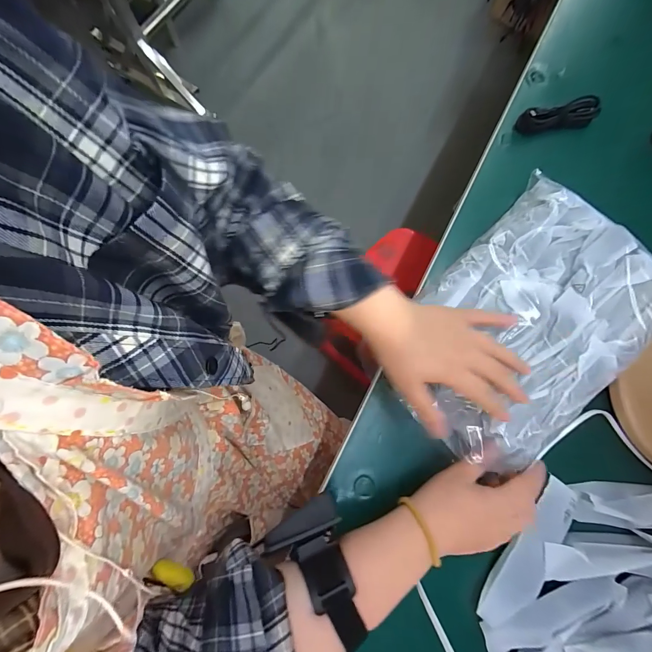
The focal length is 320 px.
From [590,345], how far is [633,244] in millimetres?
125

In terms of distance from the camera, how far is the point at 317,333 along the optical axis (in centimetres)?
33.0

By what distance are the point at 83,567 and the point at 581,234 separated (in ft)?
1.65

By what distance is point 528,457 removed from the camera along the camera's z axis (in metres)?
0.32

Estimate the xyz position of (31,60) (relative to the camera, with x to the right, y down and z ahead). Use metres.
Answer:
(-0.128, -0.116, 0.141)

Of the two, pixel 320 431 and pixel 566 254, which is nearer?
pixel 566 254

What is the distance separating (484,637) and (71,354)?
16.72 inches

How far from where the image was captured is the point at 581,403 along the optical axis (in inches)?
12.51

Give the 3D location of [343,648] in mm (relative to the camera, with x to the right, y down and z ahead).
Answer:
(13, 238, 239)

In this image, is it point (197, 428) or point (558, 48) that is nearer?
point (197, 428)

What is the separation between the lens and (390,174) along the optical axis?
1651 mm

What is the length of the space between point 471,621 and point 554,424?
0.21 metres

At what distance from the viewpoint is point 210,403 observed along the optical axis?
368 mm

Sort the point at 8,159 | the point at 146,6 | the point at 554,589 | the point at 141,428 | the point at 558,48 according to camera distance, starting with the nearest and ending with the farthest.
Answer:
the point at 8,159 < the point at 141,428 < the point at 554,589 < the point at 558,48 < the point at 146,6

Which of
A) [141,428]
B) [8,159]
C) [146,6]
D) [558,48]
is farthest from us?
[146,6]

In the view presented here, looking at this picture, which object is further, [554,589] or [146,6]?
[146,6]

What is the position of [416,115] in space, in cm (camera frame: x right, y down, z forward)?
(41.8, -97.0, 149.9)

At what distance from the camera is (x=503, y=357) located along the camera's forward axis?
11.71 inches

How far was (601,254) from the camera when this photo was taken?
33.5cm

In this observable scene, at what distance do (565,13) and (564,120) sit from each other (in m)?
0.23

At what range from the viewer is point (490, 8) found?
1311 millimetres

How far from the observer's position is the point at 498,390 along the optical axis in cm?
28.9

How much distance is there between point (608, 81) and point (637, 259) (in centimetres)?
35.9
